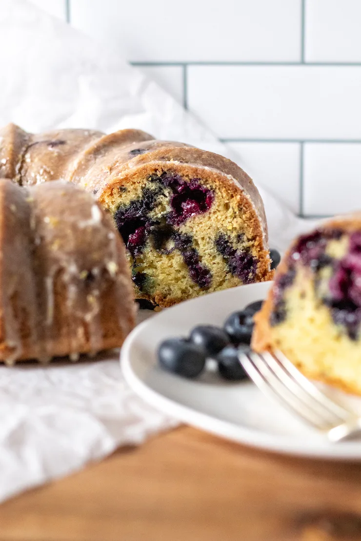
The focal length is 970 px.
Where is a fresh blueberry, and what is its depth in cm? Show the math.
Pixel: (181, 357)
Edges: (159, 348), (204, 367)
Span in the image = sqrt((204 - 159)^2 + (367 - 348)^2) = 49 px
Real span ≈ 1.6 cm
Distance from the camera = focal length * real span / span in the image = 970 * 1.6 / 49 = 31.7 cm
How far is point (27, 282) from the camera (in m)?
0.337
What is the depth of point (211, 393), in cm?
31.2
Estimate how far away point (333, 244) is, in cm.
31.4
